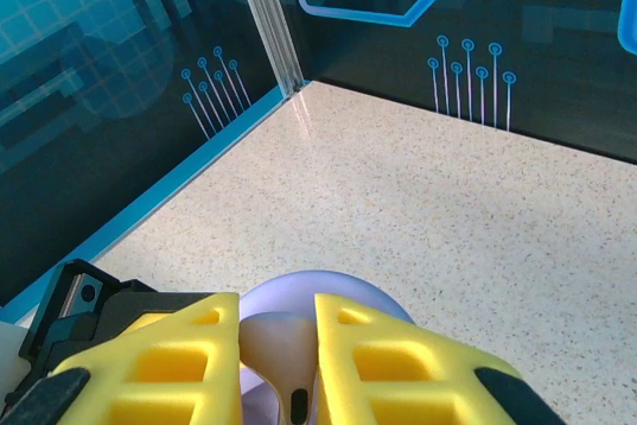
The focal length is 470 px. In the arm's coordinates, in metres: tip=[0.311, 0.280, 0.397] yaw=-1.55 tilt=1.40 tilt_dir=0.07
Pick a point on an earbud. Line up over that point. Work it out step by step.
Earbud: at (280, 350)
Where the gripper would land: (279, 318)
Offset right in the picture ≈ 0.002 m
Offset up in the picture ≈ -0.010 m
Picture right, in the arm's axes = (cos(yaw), sin(yaw)) = (cos(-1.55), sin(-1.55)) = (0.021, -1.000)
Picture up, in the arm's axes = (-sin(yaw), cos(yaw)) = (1.000, 0.021)
Move = offset right × picture right + offset up × picture up = 0.002 × (0.021, -1.000) + (-0.010) × (1.000, 0.021) = (-0.010, -0.002) m
Target = tip + move = (0.311, 0.280) + (-0.010, -0.002) = (0.301, 0.278) m
Distance to move = √((-0.010)² + (-0.002)²) = 0.010 m
Already lined up (within 0.02 m)? 0.010 < 0.02, so yes
